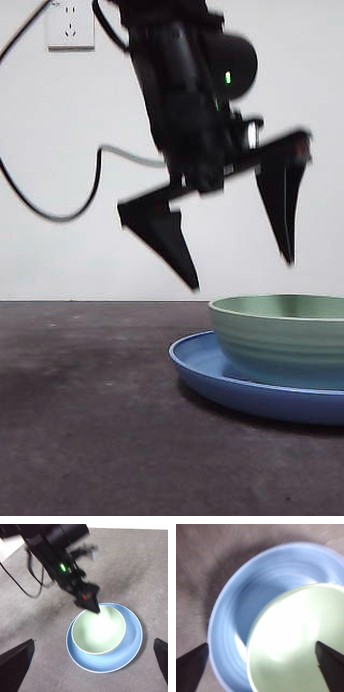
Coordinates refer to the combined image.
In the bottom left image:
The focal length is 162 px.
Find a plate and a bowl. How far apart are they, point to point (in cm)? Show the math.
Plate: at (131, 641), depth ≈ 42.1 cm
Bowl: at (98, 629), depth ≈ 44.9 cm
Gap across the image ≈ 8.8 cm
Depth gap = 44.9 - 42.1 = 2.8 cm
Straight-line distance = √(gap across the image² + depth gap²) = √(8.8² + 2.8²) = 9.2 cm
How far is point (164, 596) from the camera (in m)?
0.484
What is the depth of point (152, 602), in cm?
48.1
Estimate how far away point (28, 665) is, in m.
0.115
